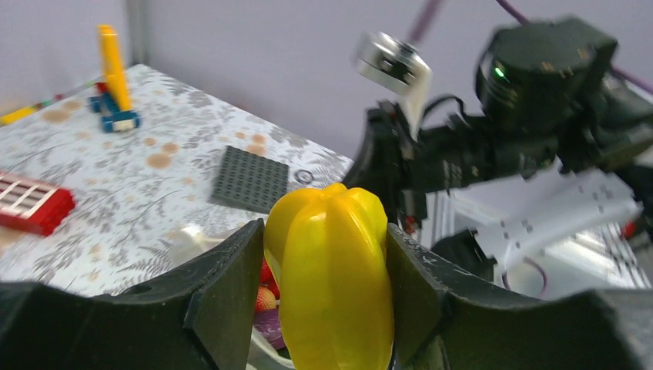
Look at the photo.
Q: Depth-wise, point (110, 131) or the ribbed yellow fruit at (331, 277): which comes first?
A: The closer one is the ribbed yellow fruit at (331, 277).
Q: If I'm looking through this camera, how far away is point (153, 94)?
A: 71.0 cm.
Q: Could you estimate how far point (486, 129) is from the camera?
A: Point (486, 129) sits about 25.4 cm away.
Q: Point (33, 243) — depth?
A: Close to 42.8 cm.
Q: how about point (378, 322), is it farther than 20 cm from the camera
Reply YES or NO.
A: NO
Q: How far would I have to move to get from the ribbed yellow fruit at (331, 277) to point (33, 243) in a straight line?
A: Just about 49.9 cm.
